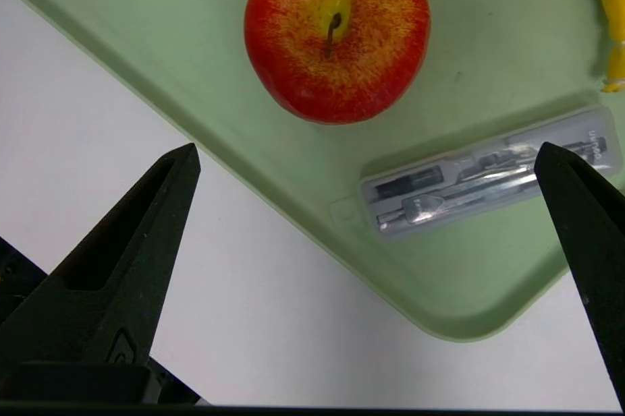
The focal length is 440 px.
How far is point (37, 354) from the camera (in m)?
0.061
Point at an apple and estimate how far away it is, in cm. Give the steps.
Pixel: (338, 7)
Endpoints: (244, 27), (430, 27)
Span in pixels = 430 - 244 = 186 px
True span ≈ 7.0 cm
Distance = focal length × true span / span in pixels = 440 × 7.0 / 186 = 16.6 cm
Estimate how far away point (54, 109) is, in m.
0.258
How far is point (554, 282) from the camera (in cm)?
23.1
